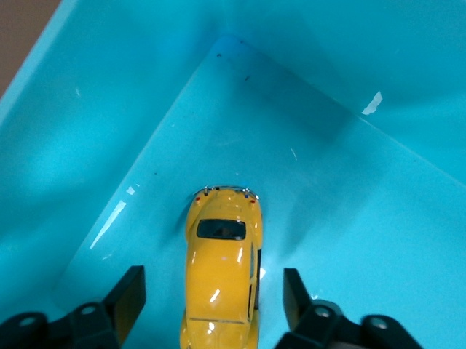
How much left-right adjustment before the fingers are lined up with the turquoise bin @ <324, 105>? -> right 6.7 cm
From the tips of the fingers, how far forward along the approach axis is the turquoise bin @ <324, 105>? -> approximately 2.4 cm
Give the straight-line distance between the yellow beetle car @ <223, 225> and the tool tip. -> approximately 3.4 cm
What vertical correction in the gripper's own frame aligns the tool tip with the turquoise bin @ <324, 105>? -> up 10.2 cm
